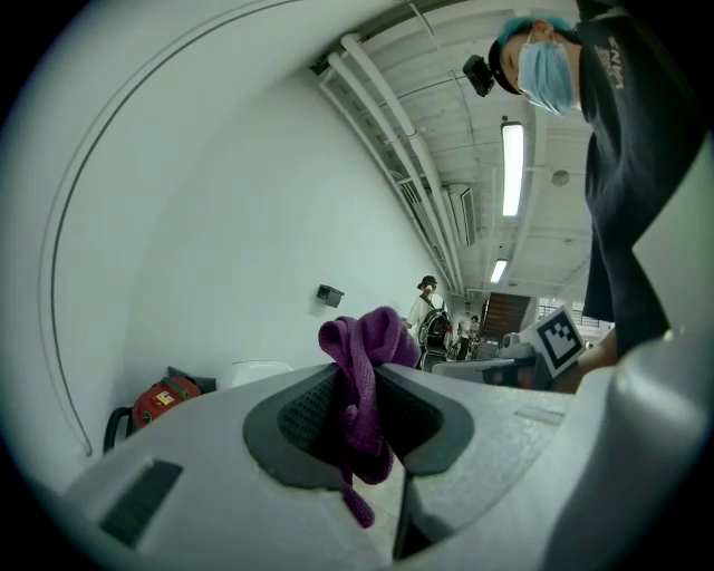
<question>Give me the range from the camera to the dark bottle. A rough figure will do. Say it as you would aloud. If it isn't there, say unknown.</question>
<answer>unknown</answer>
